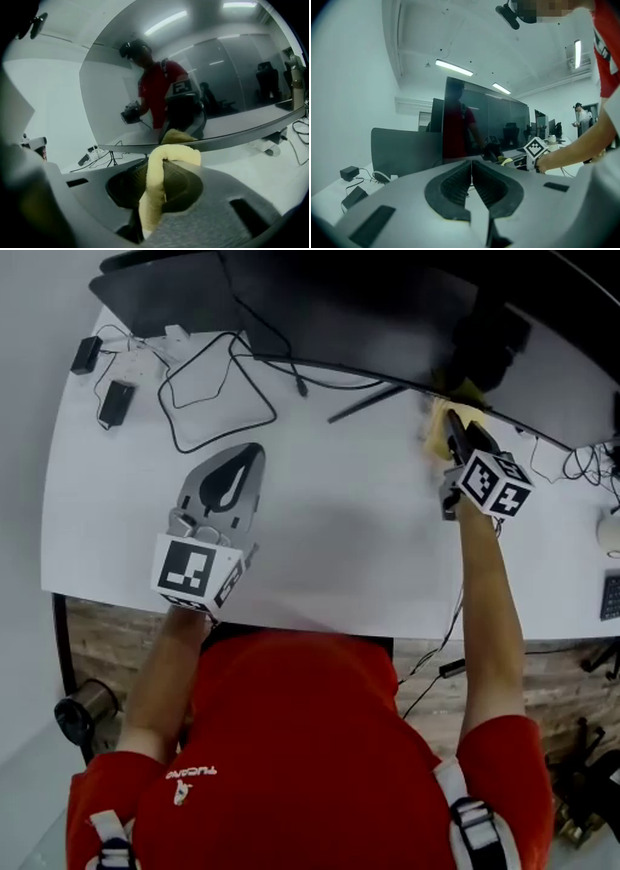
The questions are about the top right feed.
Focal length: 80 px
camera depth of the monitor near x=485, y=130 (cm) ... 35
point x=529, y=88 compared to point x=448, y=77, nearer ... point x=448, y=77
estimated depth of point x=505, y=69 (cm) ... 259
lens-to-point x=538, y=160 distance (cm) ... 22
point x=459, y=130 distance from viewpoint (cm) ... 30
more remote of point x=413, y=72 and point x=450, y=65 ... point x=413, y=72
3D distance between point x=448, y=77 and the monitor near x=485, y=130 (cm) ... 27
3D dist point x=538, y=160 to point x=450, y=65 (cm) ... 262
